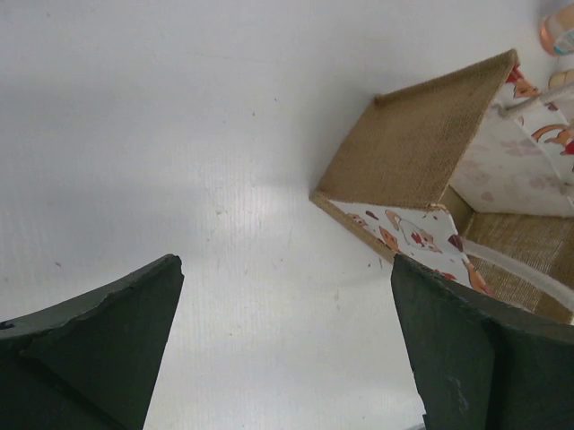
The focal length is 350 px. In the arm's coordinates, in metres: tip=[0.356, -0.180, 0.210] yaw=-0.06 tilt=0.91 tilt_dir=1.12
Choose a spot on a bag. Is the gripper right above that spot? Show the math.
Bag: at (461, 132)
Going straight down, the gripper lands at: (199, 226)
Offset right in the image: about 0.149 m
Offset up in the image: about 0.072 m
Image right, in the arm's axes = (cos(yaw), sin(yaw)) = (cos(-0.06), sin(-0.06)) = (0.998, -0.060)
Image up, in the arm's axes = (-sin(yaw), cos(yaw)) = (0.060, 0.998)
Move = offset right * image right + offset up * image up = 0.149 * (0.998, -0.060) + 0.072 * (0.060, 0.998) = (0.153, 0.063) m
Target = tip + move = (0.356, -0.180) + (0.153, 0.063) = (0.509, -0.117) m
Distance to move = sqrt(0.153^2 + 0.063^2) = 0.165 m
Lined up (within 0.02 m)? 0.165 >= 0.02, so no
